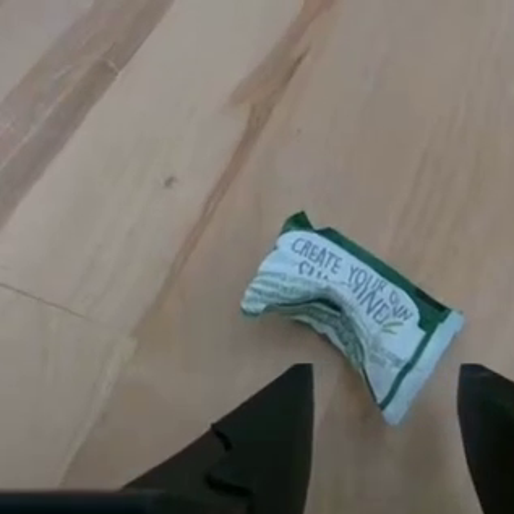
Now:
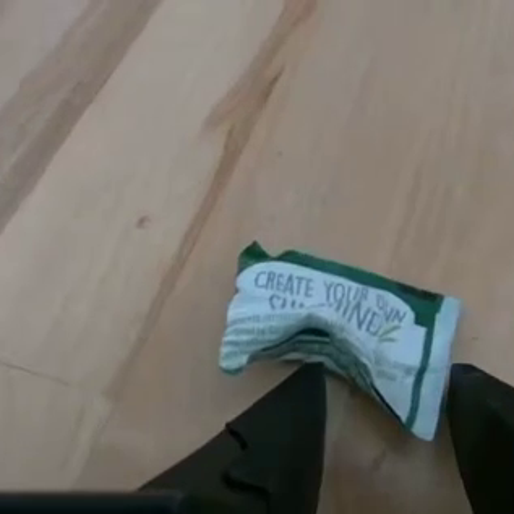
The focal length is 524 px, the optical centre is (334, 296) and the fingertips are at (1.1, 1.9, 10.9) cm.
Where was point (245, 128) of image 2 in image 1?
[268, 106]
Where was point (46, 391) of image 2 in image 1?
[77, 327]
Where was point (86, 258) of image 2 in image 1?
[120, 215]
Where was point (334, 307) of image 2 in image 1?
[352, 288]
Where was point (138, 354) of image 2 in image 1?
[164, 298]
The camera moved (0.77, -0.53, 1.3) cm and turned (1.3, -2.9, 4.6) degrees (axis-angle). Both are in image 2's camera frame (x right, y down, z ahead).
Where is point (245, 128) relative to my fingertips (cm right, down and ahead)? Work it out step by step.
Match in image 1: (268, 106)
Lens distortion: small
With the camera's turn undone = (268, 106) rotated by (-1.3, 2.9, -4.6) degrees = (281, 125)
Disparity in x = 281 - 245 = 36 px
Pixels from centre = 281 - 334 = -53 px
Depth = (focal length * move right - pixels from centre * move ahead) / disparity = (524 * 0.77 - (-53) * 1.3) / 36 = (403.48 - (-68.9)) / 36 = 472.38 / 36 = 13.1 cm
Right of the camera = (x - centre x) * depth / focal length = (245 - 334) * 13.1 / 524 = -2.2 cm
Down from the camera = (y - centre y) * depth / focal length = (128 - 296) * 13.1 / 524 = -4.2 cm
Offset = (right, down, depth) - fingertips = (-2.2, -4.2, 13.1) - (1.1, 1.9, 10.9) = (-3.3, -6.1, 2.2) cm
Between the fingers? no
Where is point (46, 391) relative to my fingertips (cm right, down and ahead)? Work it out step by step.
Match in image 1: (77, 327)
Lens distortion: small
With the camera's turn undone = (77, 327) rotated by (-1.3, 2.9, -4.6) degrees = (112, 357)
Disparity in x = 112 - 46 = 66 px
Pixels from centre = 112 - 334 = -222 px
Depth = (focal length * move right - pixels from centre * move ahead) / disparity = (524 * 0.77 - (-222) * 1.3) / 66 = (403.48 - (-288.6)) / 66 = 692.08 / 66 = 10.5 cm
Right of the camera = (x - centre x) * depth / focal length = (46 - 334) * 10.5 / 524 = -5.8 cm
Down from the camera = (y - centre y) * depth / focal length = (391 - 296) * 10.5 / 524 = 1.9 cm
Offset = (right, down, depth) - fingertips = (-5.8, 1.9, 10.5) - (1.1, 1.9, 10.9) = (-6.9, 0.0, -0.4) cm
Between the fingers? no
